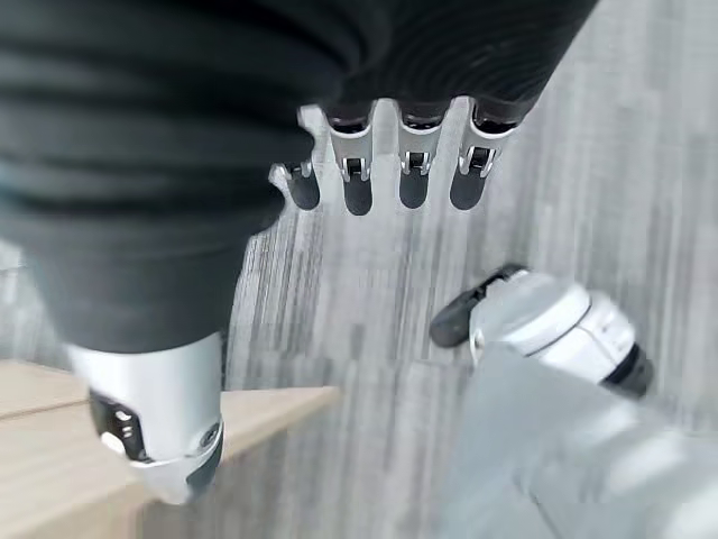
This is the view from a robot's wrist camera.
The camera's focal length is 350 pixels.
Of the spot at 473,79 and the spot at 588,65, the lower depth value goes to the spot at 473,79.
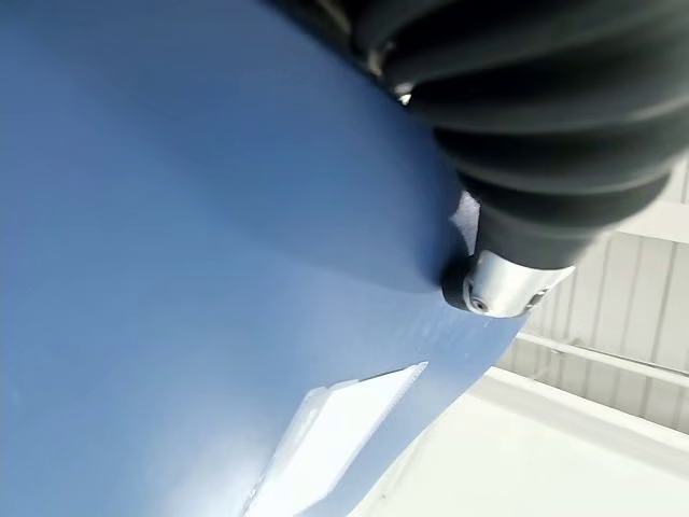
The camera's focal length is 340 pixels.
Of the spot at 43,357 and the spot at 362,371, the lower depth value goes to the spot at 43,357.
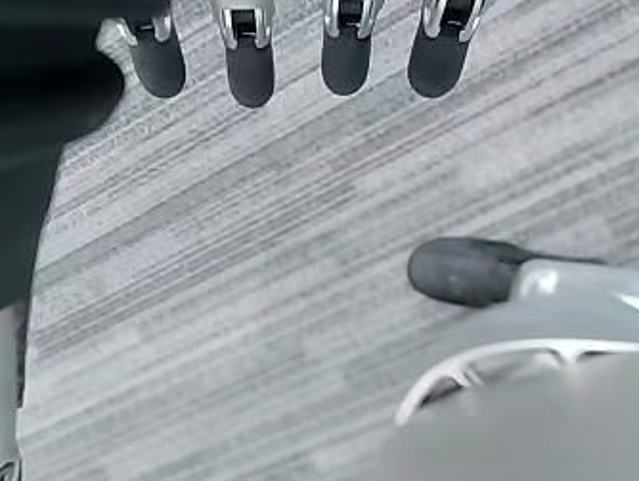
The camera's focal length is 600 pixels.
Of the spot at 603,56 and the spot at 106,181, the lower depth value goes to the spot at 603,56.
